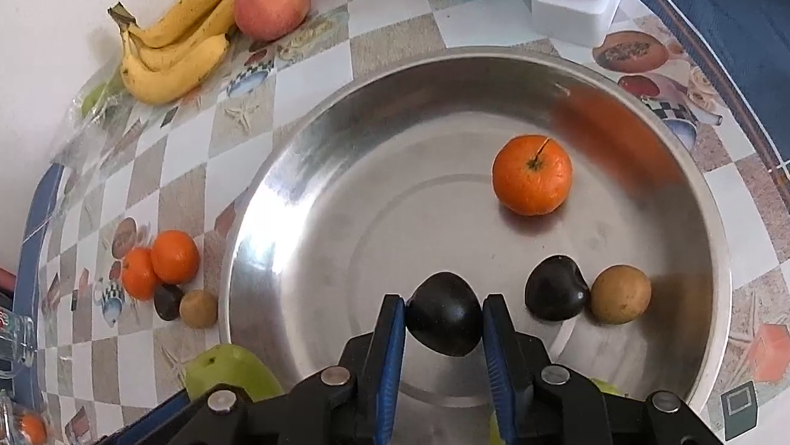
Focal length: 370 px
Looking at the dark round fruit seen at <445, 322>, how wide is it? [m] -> 0.027
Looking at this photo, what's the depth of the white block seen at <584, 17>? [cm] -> 18.9
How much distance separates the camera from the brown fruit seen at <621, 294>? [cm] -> 13.0
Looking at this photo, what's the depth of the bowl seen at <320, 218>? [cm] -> 20.0
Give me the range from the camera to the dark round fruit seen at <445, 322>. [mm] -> 112
